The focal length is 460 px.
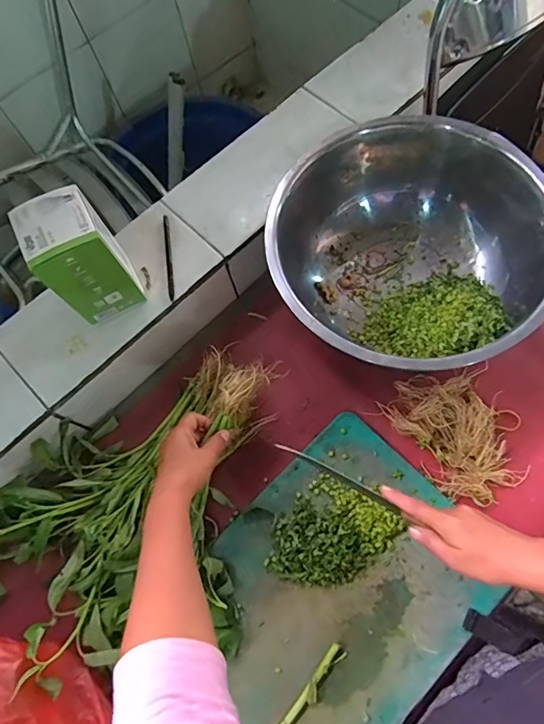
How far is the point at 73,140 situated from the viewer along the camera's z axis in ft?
4.511

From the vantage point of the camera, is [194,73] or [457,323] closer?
[457,323]

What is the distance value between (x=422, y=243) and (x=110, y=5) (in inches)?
45.40

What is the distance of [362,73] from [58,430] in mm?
704

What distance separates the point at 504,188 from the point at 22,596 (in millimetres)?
861

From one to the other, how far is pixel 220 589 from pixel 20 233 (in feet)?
1.540

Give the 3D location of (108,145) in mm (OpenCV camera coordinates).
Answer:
(-460, -615, 1344)

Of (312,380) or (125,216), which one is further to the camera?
(125,216)

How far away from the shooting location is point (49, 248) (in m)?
0.500

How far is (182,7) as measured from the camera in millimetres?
1388

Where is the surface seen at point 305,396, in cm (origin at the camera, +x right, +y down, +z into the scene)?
(5.1, 5.2, 67.8)

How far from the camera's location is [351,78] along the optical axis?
72.6 cm

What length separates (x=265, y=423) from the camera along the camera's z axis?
0.651 meters

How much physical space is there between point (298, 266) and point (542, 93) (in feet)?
2.324

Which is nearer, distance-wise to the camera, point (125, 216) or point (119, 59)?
point (125, 216)

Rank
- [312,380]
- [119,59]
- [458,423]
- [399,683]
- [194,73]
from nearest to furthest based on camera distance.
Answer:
[399,683] → [458,423] → [312,380] → [119,59] → [194,73]

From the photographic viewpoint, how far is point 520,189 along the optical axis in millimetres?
625

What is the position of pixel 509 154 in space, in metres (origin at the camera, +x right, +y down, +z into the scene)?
(0.322, -0.281, 0.606)

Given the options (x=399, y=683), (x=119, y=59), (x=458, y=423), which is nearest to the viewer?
(x=399, y=683)

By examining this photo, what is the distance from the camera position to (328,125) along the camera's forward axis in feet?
2.309

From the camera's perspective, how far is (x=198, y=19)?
1.438m

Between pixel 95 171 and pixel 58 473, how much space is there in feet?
3.125

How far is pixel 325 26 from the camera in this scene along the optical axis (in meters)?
1.335
